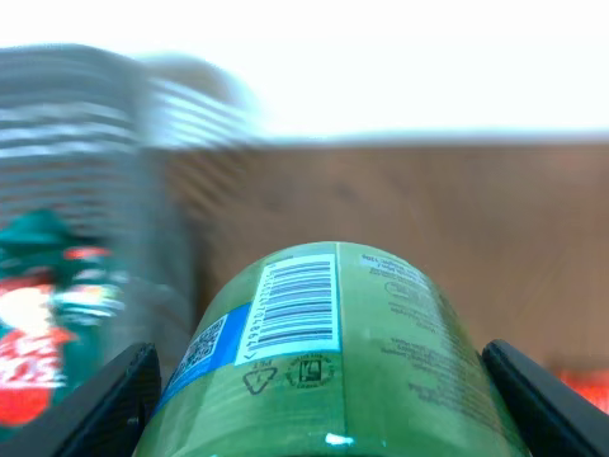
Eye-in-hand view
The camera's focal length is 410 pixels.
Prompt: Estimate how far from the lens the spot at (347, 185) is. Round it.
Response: Along the camera's viewing axis, the spot at (347, 185) is 56 centimetres out.

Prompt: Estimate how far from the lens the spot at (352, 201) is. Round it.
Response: Along the camera's viewing axis, the spot at (352, 201) is 55 centimetres out.

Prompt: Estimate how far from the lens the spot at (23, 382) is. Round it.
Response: Along the camera's viewing axis, the spot at (23, 382) is 39 centimetres out.

